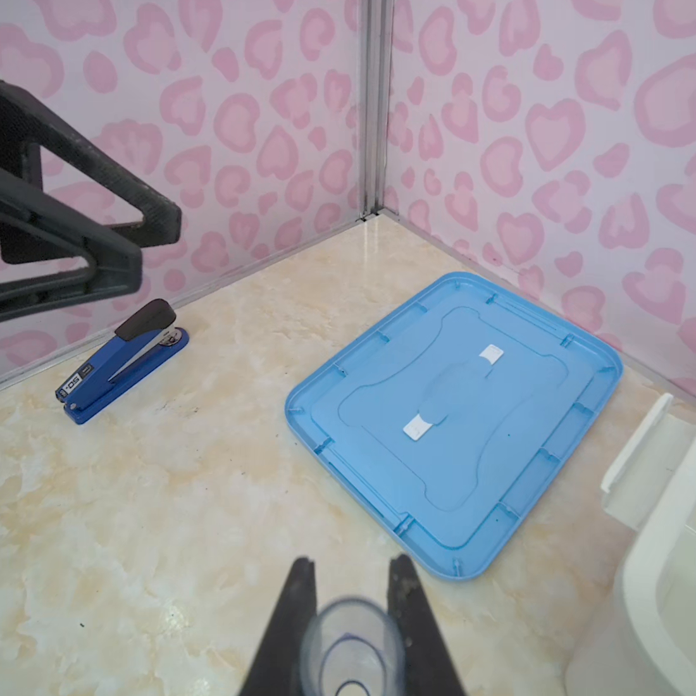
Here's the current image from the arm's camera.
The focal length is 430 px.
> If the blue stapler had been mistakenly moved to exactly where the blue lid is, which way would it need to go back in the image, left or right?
left
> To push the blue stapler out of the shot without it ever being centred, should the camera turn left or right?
right
